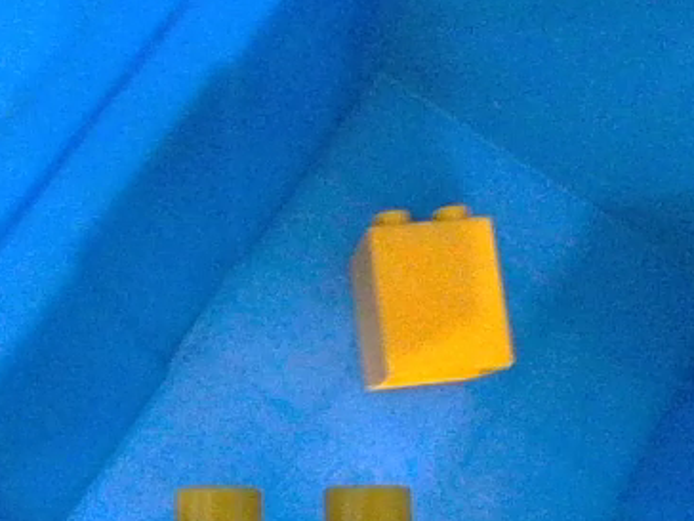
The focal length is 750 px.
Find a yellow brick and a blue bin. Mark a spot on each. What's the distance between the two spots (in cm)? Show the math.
Yellow brick: pixel (426, 277), depth: about 18.7 cm
Blue bin: pixel (626, 62), depth: about 16.7 cm
Difference in the image plane: about 6.3 cm
Depth difference = 18.7 - 16.7 = 2.0 cm
Straight-line distance = sqrt(difference in the image plane^2 + depth difference^2) = sqrt(6.3^2 + 2.0^2) = 6.6 cm
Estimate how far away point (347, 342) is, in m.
0.215
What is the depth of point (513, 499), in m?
0.210
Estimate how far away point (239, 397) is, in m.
0.210
